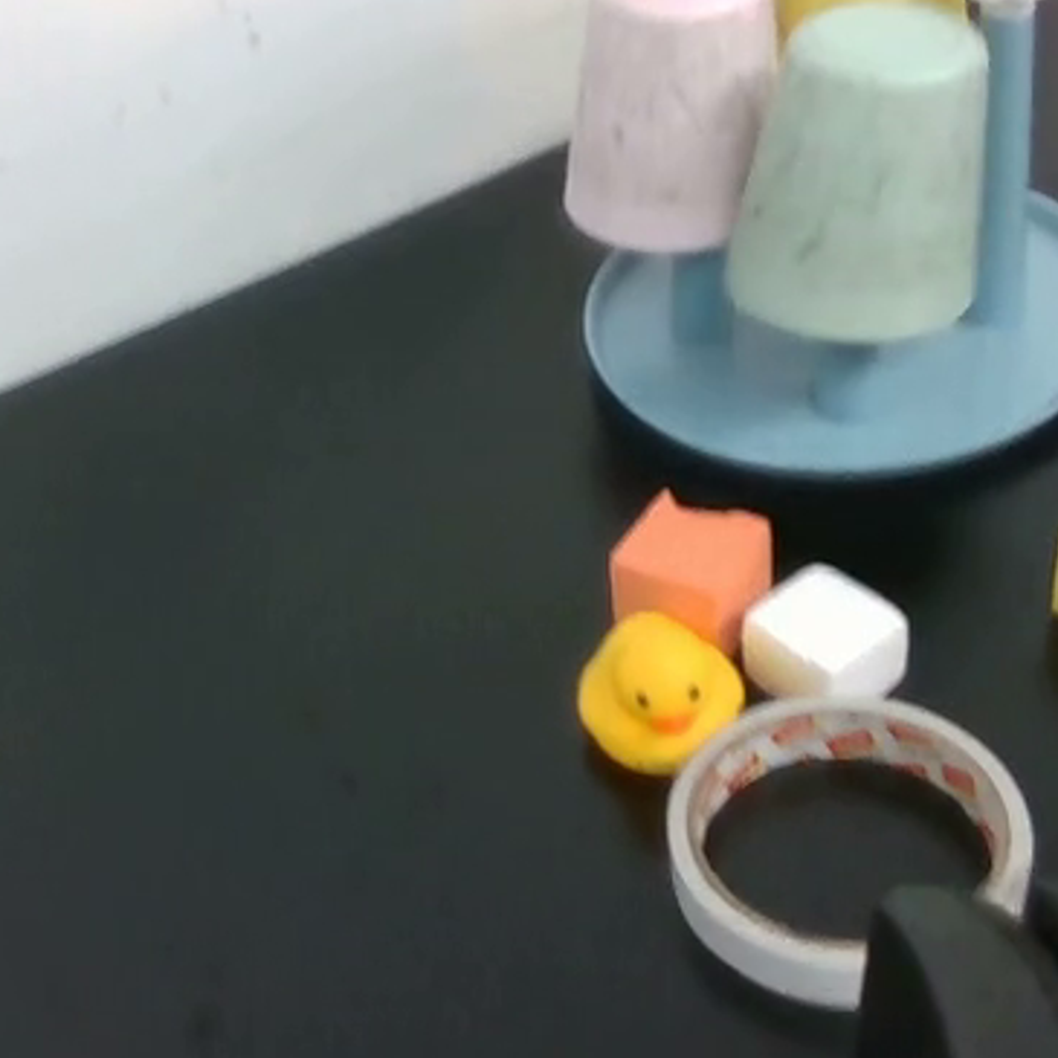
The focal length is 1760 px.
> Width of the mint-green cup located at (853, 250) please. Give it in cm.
6.8 centimeters
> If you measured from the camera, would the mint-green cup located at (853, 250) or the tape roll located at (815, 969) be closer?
The tape roll is nearer the lens.
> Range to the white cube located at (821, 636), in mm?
Looks like 529 millimeters.
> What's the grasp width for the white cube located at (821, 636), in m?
0.048 meters wide.
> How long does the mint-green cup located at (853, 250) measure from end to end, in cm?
My estimate is 10.3 centimeters.
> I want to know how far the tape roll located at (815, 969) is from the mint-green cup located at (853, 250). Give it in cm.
Approximately 22.5 centimeters.
